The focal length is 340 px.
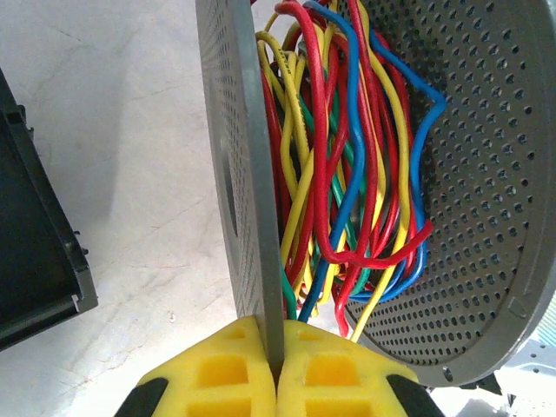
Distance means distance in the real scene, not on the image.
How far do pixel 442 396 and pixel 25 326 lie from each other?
650mm

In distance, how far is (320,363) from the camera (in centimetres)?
7.1

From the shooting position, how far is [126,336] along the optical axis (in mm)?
317

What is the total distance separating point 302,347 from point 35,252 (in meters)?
0.285

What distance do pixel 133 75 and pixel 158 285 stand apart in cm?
21.0

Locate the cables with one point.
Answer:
(347, 174)

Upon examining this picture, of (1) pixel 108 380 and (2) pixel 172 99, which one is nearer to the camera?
(1) pixel 108 380

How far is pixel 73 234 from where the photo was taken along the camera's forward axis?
23.0 centimetres

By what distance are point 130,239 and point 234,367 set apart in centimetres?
28.4

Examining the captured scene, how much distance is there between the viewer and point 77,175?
0.990 feet

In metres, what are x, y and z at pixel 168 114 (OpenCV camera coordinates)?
(-0.109, -0.099, 0.353)

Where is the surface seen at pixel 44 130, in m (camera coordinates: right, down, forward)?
(-0.195, -0.067, 0.289)

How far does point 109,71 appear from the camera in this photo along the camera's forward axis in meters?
0.321

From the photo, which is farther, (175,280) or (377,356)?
(175,280)

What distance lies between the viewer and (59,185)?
0.293 metres

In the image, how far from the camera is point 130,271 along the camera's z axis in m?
0.323

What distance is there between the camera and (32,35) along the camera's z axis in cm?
28.8

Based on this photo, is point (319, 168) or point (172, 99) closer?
point (319, 168)
